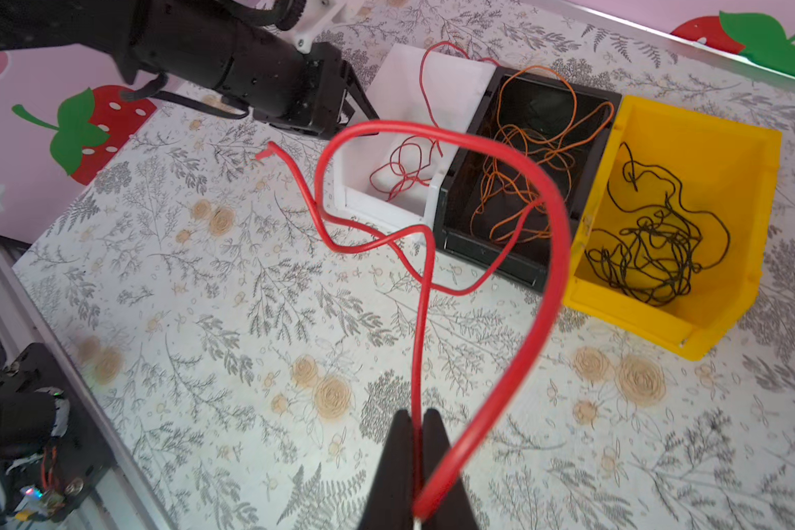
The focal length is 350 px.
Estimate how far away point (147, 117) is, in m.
0.61
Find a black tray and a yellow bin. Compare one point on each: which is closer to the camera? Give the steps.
Black tray: pixel (538, 96), depth: about 34.8 cm
Yellow bin: pixel (722, 156), depth: about 30.3 cm
Comparison: 30.3 < 34.8
Closer: yellow bin
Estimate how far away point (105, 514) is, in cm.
35.4
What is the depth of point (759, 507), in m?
0.26
